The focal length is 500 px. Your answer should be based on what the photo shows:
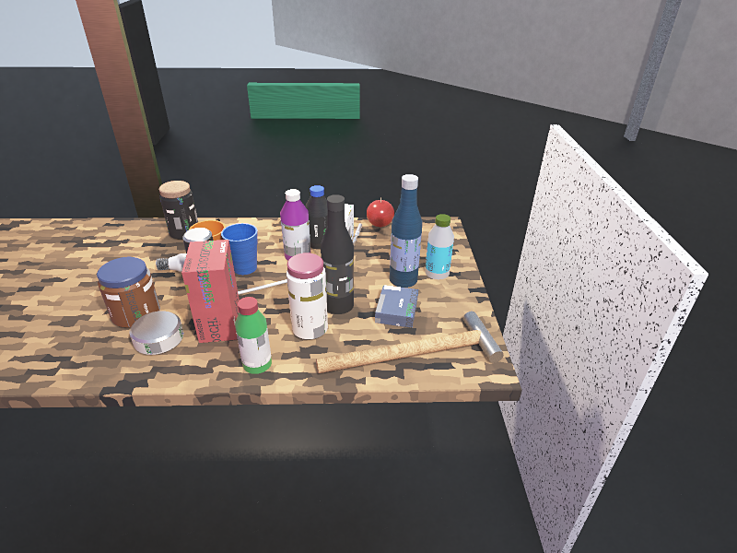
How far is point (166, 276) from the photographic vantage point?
105.7 centimetres

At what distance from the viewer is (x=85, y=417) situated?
1527 mm

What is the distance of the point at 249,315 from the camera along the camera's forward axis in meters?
0.78

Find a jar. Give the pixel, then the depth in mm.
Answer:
[178, 207], 1125 mm

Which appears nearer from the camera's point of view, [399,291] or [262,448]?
[399,291]

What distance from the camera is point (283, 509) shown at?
4.263 feet

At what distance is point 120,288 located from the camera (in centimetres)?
87.3

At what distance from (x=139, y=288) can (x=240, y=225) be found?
0.838 ft

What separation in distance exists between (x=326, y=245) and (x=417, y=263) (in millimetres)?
221

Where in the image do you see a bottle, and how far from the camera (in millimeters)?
[317, 216], 1102 millimeters

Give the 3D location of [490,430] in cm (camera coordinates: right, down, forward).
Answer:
(36.7, 46.4, 150.7)

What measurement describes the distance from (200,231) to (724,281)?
7.233 ft

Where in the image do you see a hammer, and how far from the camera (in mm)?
[418,347], 860 mm

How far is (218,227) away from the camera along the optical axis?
1082mm

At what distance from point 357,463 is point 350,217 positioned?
28.17 inches

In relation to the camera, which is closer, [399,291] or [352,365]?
[352,365]

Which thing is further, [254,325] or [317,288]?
[317,288]

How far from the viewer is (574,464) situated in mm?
1049

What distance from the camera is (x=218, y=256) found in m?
0.84

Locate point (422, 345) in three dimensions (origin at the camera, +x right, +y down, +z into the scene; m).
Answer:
(0.093, 0.118, 0.863)
